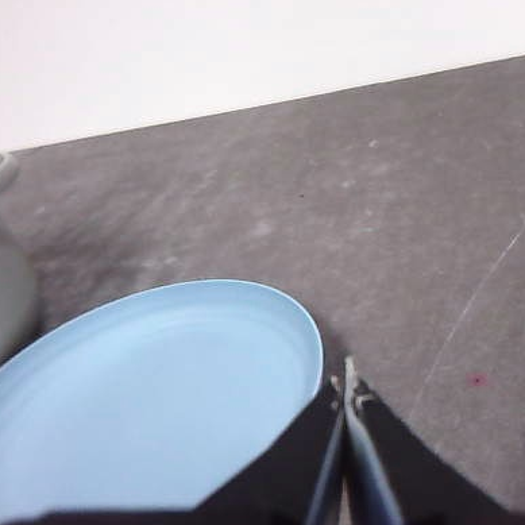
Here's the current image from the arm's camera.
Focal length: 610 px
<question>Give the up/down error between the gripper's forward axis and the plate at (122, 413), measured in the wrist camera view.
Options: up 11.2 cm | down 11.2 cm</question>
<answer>down 11.2 cm</answer>
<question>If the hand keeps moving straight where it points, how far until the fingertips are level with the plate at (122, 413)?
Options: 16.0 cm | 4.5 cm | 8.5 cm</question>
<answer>16.0 cm</answer>
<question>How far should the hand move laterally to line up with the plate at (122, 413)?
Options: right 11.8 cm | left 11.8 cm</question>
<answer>left 11.8 cm</answer>
